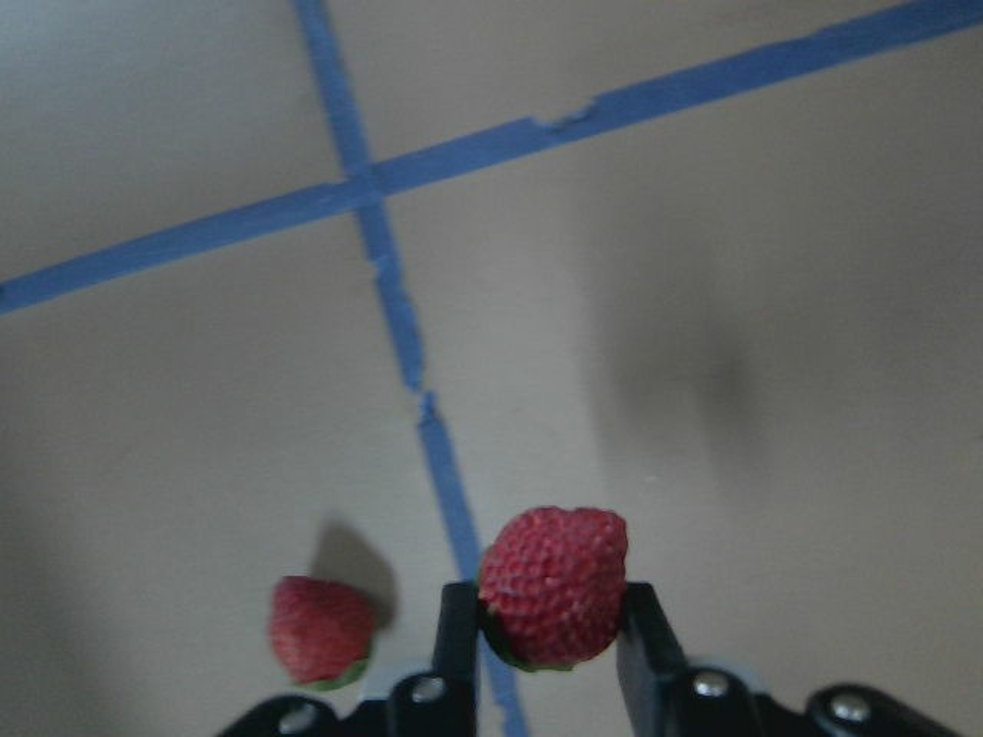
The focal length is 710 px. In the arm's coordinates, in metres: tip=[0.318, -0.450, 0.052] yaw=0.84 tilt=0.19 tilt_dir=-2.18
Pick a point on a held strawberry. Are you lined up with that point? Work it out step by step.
Held strawberry: pixel (553, 584)
Spot straight below the gripper: (548, 627)
Offset right in the picture: about 0.005 m
Offset up in the picture: about 0.020 m
Picture right, in the arm's axes = (cos(yaw), sin(yaw)) = (cos(0.84), sin(0.84)) = (0.667, 0.745)
Picture up, in the arm's axes = (-sin(yaw), cos(yaw)) = (-0.745, 0.667)
Move = offset right * picture right + offset up * picture up = 0.005 * (0.667, 0.745) + 0.020 * (-0.745, 0.667) = (-0.012, 0.017) m
New position = tip + move = (0.318, -0.450) + (-0.012, 0.017) = (0.306, -0.433) m
Distance to move = sqrt((-0.012)^2 + 0.017^2) = 0.021 m
Lined up (within 0.02 m)? 0.021 >= 0.02, so no
